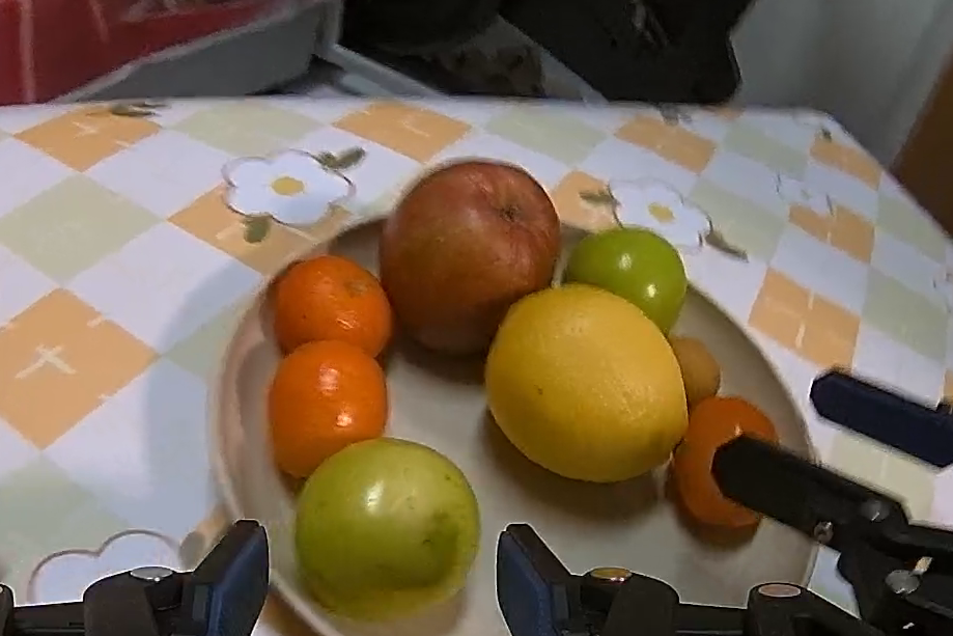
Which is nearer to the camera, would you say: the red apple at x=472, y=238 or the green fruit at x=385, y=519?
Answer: The green fruit
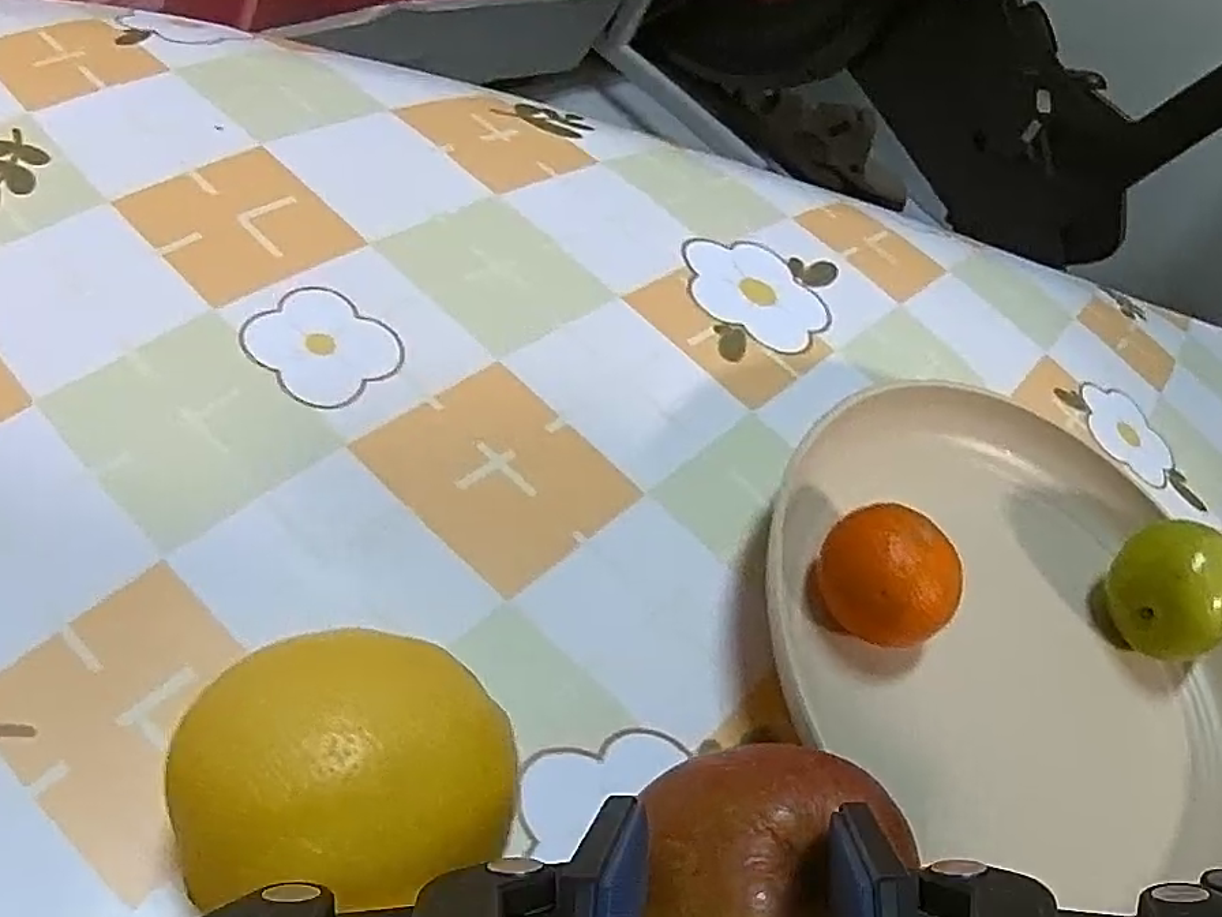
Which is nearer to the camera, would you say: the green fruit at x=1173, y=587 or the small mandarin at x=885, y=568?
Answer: The small mandarin
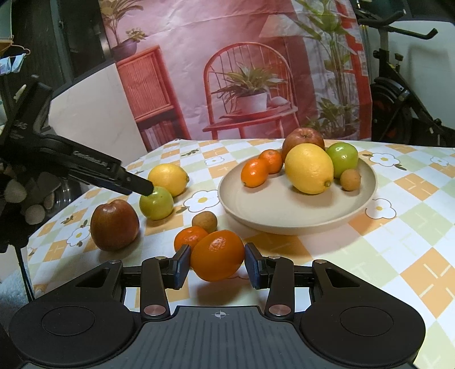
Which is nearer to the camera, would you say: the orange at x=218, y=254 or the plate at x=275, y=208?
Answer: The orange
